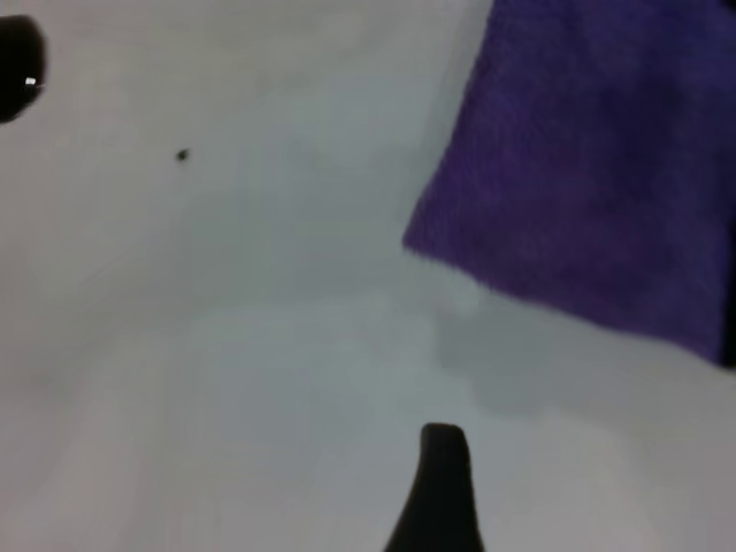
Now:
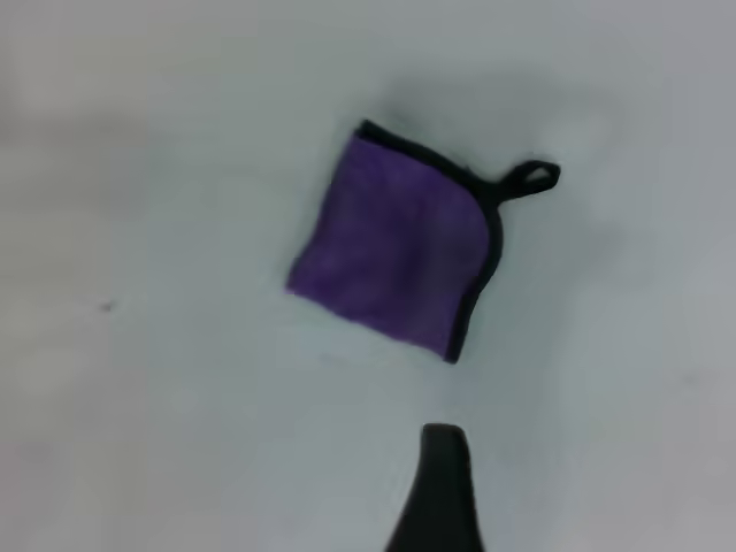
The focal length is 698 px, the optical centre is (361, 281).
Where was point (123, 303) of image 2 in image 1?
[203, 143]
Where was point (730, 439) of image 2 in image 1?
out of view
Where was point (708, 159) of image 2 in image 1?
out of view
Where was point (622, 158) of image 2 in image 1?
out of view
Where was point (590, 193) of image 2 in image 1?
out of view
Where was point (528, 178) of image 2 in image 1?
out of view
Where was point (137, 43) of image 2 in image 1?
out of view
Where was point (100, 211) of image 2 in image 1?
out of view
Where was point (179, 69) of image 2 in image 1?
out of view
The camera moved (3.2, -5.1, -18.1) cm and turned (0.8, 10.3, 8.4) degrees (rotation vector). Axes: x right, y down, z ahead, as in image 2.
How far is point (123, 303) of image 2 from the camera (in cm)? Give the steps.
In image 1: (203, 143)
Lens distortion: small
Without the rotation = (203, 143) rotated by (-0.8, -10.3, -8.4) degrees = (46, 180)
Disparity in y = 180 − 303 = -123 px
Pixels from centre = 180 − 281 = -101 px
Depth = (focal length × move down − pixels from centre × move ahead) / disparity = (698 × (-5.1) − (-101) × (-18.1)) / (-123) = (-3559.8 − 1828.1) / (-123) = -5387.9 / (-123) = 43.8 cm
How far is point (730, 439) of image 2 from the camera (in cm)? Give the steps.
In image 1: out of view, so can't triangulate
Depth by eye ≈ 45.6 cm
